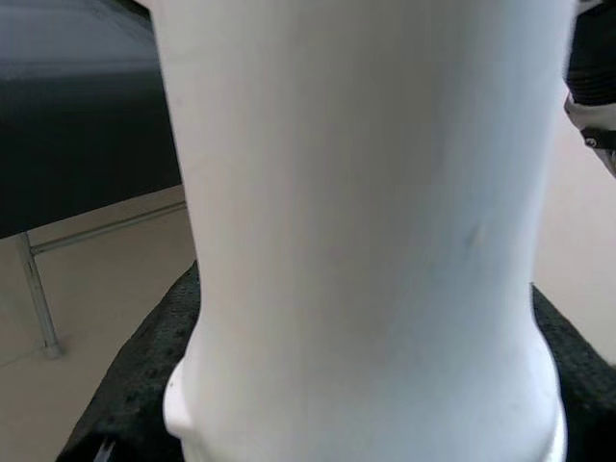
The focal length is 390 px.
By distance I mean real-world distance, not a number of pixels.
Going straight from the point at (245,373) to the point at (29,118) covers two hundred fifty-seven millimetres.
In this image, the depth of the point at (285,338) is roughly sixty-two millimetres.
The actual distance between the point at (285,338) and the point at (337,427) is close to sixteen millimetres.
The actual distance between the point at (264,168) and the point at (55,58) is close to two hundred sixty-six millimetres.
The distance between the lens and the point at (337,427) is sixty-one millimetres.
From the lens, the point at (264,168) is about fifty-seven millimetres away.
